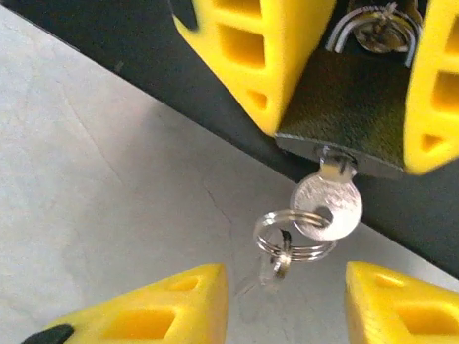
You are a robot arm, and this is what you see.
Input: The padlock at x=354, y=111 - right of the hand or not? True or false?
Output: true
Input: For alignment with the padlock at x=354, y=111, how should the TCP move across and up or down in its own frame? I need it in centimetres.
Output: right by 1.6 cm, then up by 3.7 cm
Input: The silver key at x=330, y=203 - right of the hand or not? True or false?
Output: true
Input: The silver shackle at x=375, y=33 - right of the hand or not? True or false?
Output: true
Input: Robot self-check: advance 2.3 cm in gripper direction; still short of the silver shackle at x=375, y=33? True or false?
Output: true
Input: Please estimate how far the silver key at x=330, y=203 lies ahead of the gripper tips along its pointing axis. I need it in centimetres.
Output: 0.7 cm
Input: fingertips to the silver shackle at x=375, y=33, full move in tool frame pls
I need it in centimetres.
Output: right by 2.7 cm, then up by 4.9 cm, then forward by 5.0 cm
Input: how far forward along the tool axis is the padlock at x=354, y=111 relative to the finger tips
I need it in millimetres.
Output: 18 mm
